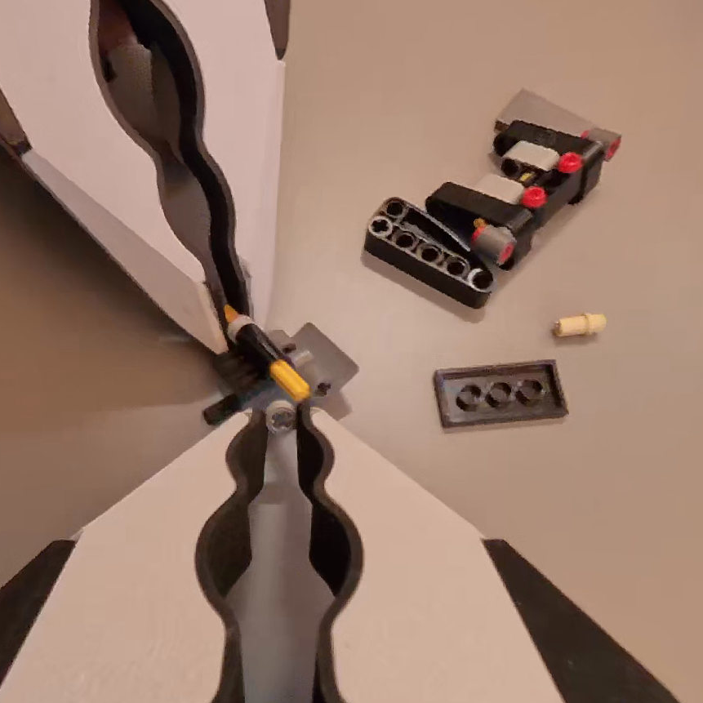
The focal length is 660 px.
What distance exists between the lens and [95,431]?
165 mm

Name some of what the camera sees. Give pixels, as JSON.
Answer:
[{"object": "grey-black assembly", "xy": [304, 367]}]

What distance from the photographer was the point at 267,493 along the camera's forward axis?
0.161 m

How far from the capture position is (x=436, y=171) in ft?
0.717

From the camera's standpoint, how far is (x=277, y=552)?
153mm

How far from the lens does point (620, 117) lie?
0.235 meters

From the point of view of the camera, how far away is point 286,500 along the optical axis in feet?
0.526

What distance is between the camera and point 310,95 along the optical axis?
0.231 m
